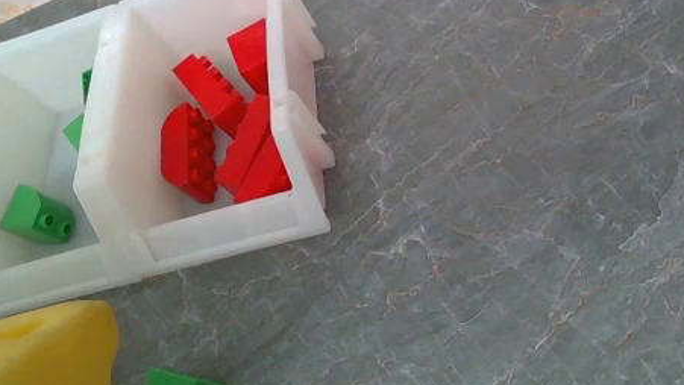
What's the minimum gripper opening that fits around the green brick near (35, 219) (centimeters)? Digits only. Answer: 2.9
Along the viewing direction, how far away is the green brick near (35, 219) (centimeters)? Digits only. Answer: 38.4
